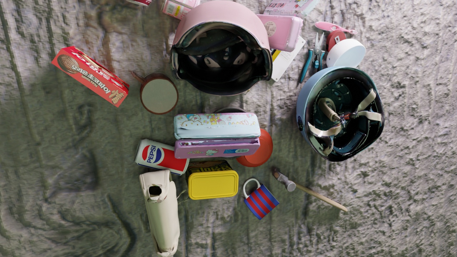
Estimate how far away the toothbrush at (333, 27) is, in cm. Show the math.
Edge pixels: (314, 23), (357, 32)
True size across the view ~ 12.2 cm
Apparent size = sqrt((357 - 314)**2 + (32 - 23)**2) = 44 px
Focal length ~ 330 px
Depth = focal length * true size / apparent size = 330 * 12.2 / 44 = 91.5 cm
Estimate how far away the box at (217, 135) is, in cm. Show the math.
Edge pixels: (174, 136), (261, 133)
True size across the view ~ 21.7 cm
Apparent size = sqrt((261 - 174)**2 + (136 - 133)**2) = 87 px
Depth = focal length * true size / apparent size = 330 * 21.7 / 87 = 82.3 cm
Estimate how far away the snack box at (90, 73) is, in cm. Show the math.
Edge pixels: (58, 51), (125, 98)
True size across the view ~ 18.2 cm
Apparent size = sqrt((125 - 58)**2 + (98 - 51)**2) = 82 px
Depth = focal length * true size / apparent size = 330 * 18.2 / 82 = 73.2 cm
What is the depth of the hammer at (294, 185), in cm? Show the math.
Edge pixels: (273, 170), (346, 211)
True size across the view ~ 26.0 cm
Apparent size = sqrt((346 - 273)**2 + (211 - 170)**2) = 84 px
Depth = focal length * true size / apparent size = 330 * 26.0 / 84 = 102.1 cm
